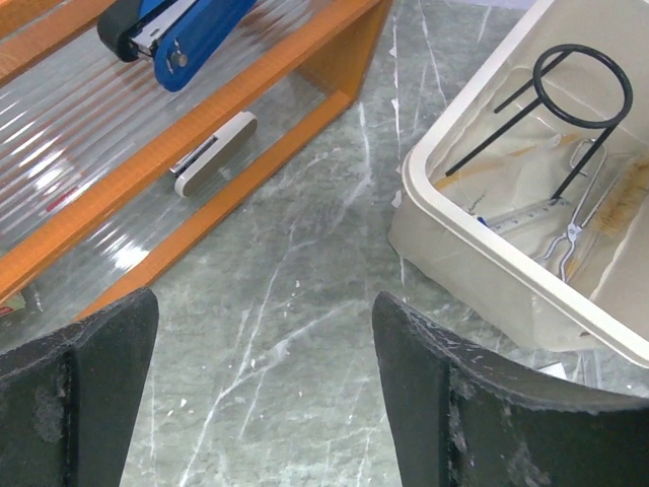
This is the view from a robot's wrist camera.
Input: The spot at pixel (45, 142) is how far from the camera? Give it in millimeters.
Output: about 394 millimeters
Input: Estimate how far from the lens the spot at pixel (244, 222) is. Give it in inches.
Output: about 16.7 inches
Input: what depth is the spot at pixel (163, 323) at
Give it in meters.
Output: about 0.380 meters
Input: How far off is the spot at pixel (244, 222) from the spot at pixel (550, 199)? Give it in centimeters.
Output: about 31.7 centimeters
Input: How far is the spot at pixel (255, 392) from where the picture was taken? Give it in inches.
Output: about 14.7 inches
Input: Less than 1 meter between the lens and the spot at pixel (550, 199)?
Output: yep
